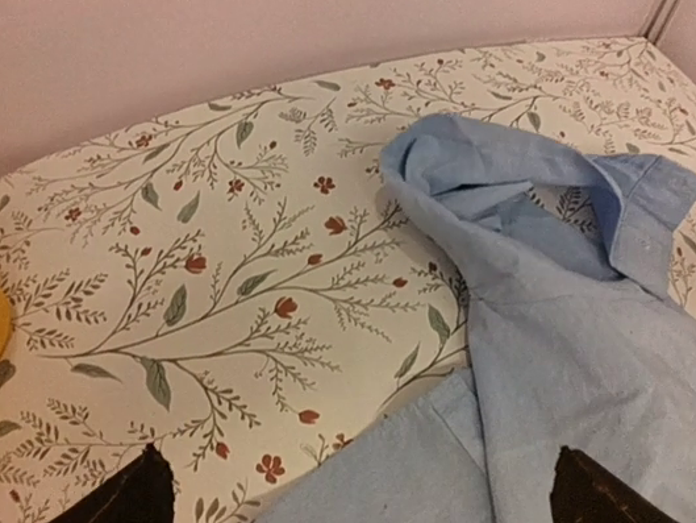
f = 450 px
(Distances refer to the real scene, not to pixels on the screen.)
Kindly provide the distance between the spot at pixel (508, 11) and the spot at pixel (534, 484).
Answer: ~49.8 cm.
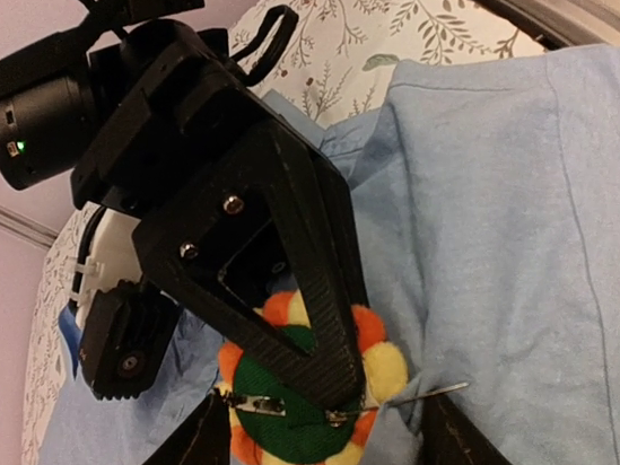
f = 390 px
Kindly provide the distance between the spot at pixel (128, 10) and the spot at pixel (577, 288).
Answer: ~19.1 cm.
